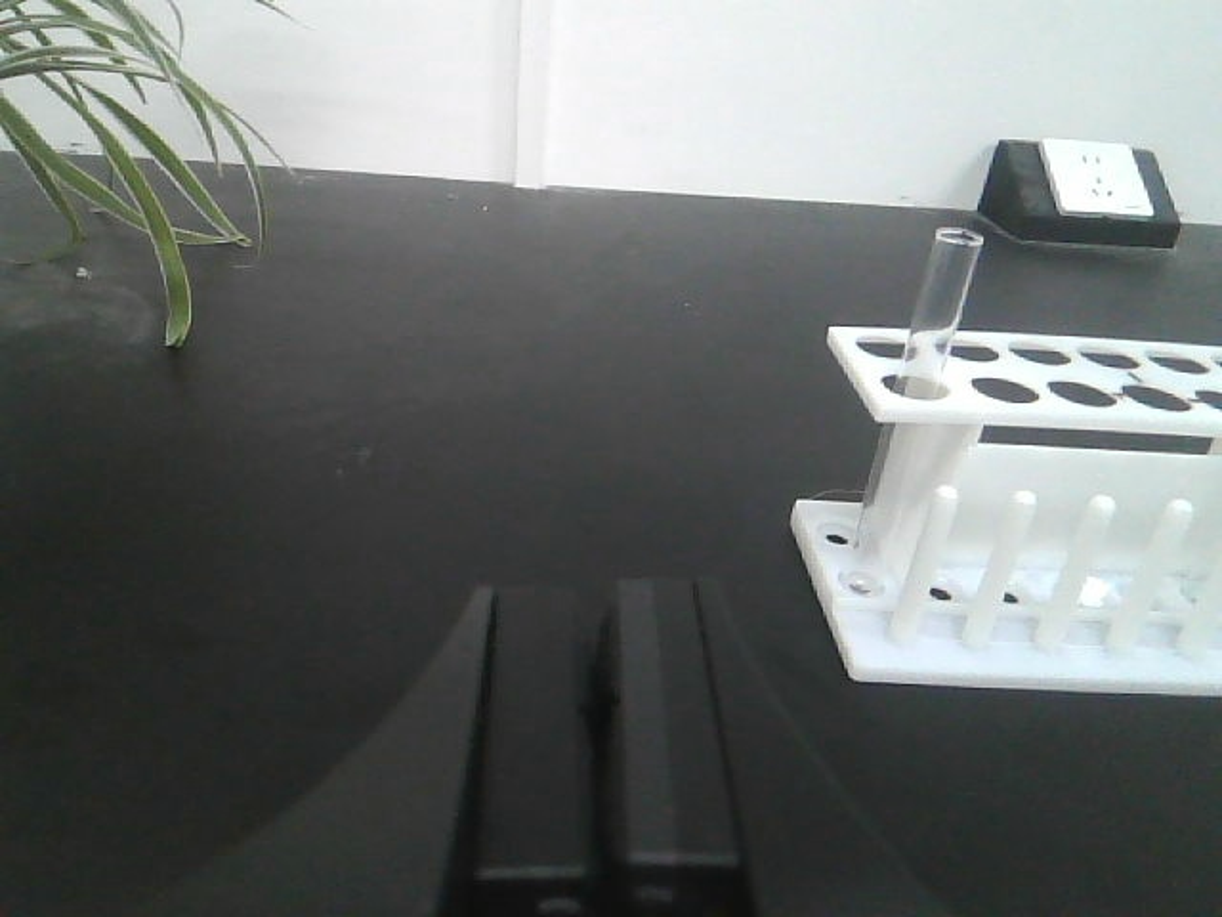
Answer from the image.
the wall socket at [1093, 176] how wide
Use a full sentence. -> The width across the wall socket at [1093, 176] works out to 8.7 cm.
The wall socket at [1093, 176] is how far from the camera? Use a full sentence. -> The distance between the lens and the wall socket at [1093, 176] is 84.8 cm.
